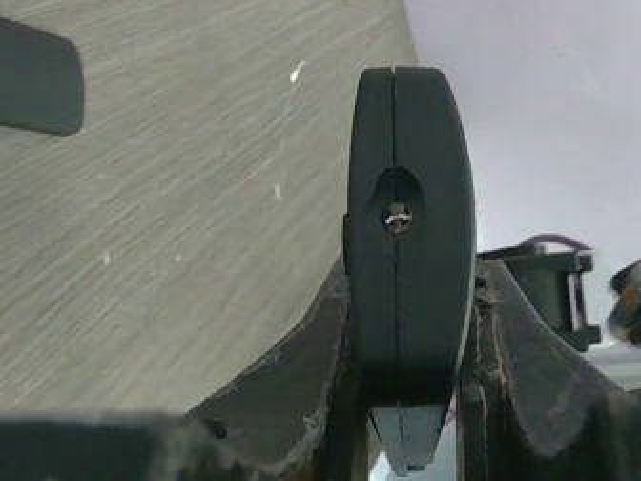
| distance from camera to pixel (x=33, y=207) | 31.3 cm |
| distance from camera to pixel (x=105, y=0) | 36.0 cm |
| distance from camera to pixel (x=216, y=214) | 42.6 cm |
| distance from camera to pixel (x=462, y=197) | 9.0 cm |
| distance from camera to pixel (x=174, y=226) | 39.1 cm |
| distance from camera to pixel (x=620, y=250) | 84.1 cm |
